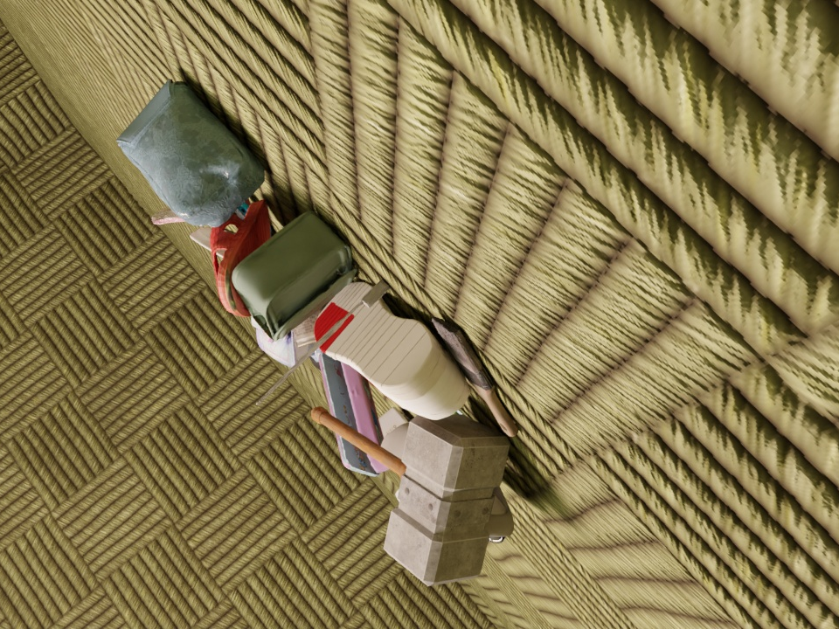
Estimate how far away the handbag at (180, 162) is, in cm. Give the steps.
Edges: (143, 109), (237, 209)
Actual size parallel to the image plane ≈ 16.4 cm
Size in pixels = sqrt((237 - 143)^2 + (209 - 109)^2) = 137 px
Focal length ≈ 800 px
Distance from the camera = focal length * actual size / size in pixels = 800 * 16.4 / 137 = 95.8 cm
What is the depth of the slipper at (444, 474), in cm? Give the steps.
Edges: (384, 445), (508, 444)
Actual size parallel to the image plane ≈ 15.7 cm
Size in pixels = sqrt((508 - 384)^2 + (445 - 444)^2) = 124 px
Distance from the camera = focal length * actual size / size in pixels = 800 * 15.7 / 124 = 101.3 cm
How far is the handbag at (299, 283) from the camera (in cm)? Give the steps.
Edges: (249, 313), (341, 239)
Actual size parallel to the image plane ≈ 13.0 cm
Size in pixels = sqrt((341 - 249)^2 + (313 - 239)^2) = 118 px
Distance from the camera = focal length * actual size / size in pixels = 800 * 13.0 / 118 = 88.1 cm
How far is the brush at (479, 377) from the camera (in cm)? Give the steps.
Edges: (440, 318), (517, 434)
Actual size parallel to the image plane ≈ 13.2 cm
Size in pixels = sqrt((517 - 440)^2 + (434 - 318)^2) = 139 px
Distance from the camera = focal length * actual size / size in pixels = 800 * 13.2 / 139 = 76.0 cm
